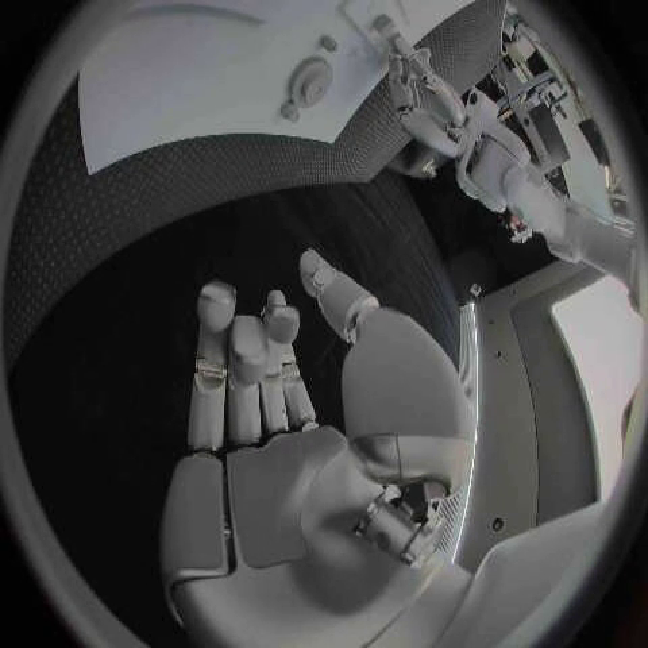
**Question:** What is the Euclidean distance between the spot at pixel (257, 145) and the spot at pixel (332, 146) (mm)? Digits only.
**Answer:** 200

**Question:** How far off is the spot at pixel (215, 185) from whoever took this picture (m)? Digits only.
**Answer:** 0.215

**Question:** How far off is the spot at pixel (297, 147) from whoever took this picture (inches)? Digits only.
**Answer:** 10.6

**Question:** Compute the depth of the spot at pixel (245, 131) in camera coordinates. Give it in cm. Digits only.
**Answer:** 17.1

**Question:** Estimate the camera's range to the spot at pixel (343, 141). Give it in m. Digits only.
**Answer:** 0.331

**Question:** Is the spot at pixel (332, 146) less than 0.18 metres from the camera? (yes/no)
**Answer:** No.

